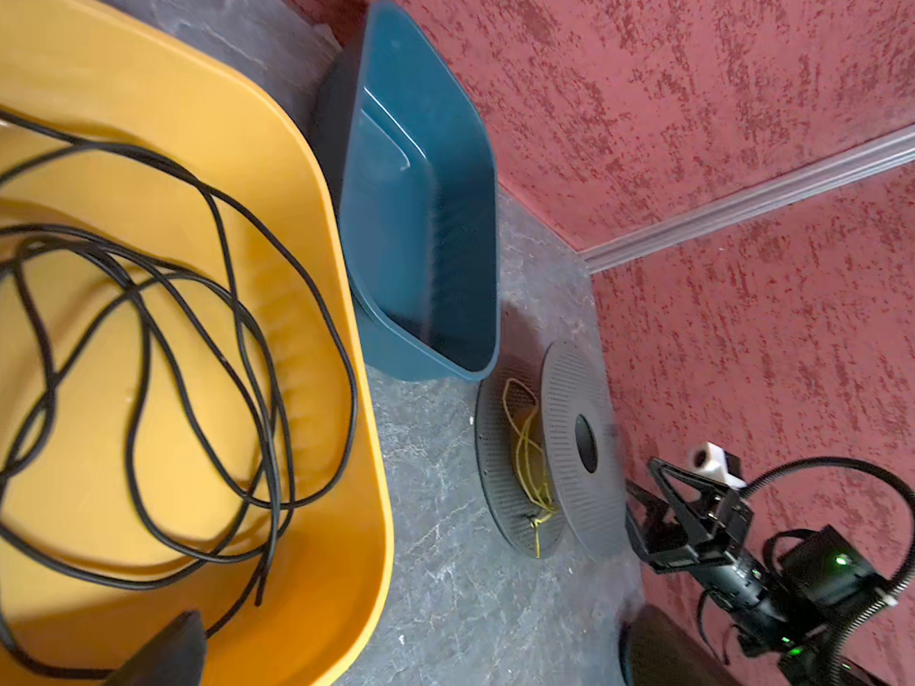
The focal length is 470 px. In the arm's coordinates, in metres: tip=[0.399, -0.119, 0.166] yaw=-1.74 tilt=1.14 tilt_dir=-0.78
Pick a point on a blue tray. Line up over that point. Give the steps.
Blue tray: at (401, 146)
Spot straight below the gripper: (107, 604)
Offset right in the image ≈ 0.164 m
Offset up in the image ≈ 0.340 m
Image right, in the arm's axes = (cos(yaw), sin(yaw)) = (cos(-1.74), sin(-1.74)) = (-0.168, -0.986)
Image up, in the arm's axes = (-sin(yaw), cos(yaw)) = (0.986, -0.168)
Move = offset right × image right + offset up × image up = 0.164 × (-0.168, -0.986) + 0.340 × (0.986, -0.168) = (0.308, -0.219) m
Target = tip + move = (0.399, -0.119) + (0.308, -0.219) = (0.707, -0.338) m
Distance to move = √(0.308² + (-0.219)²) = 0.378 m
Lined up already (within 0.02 m)? 0.378 ≥ 0.02, so no
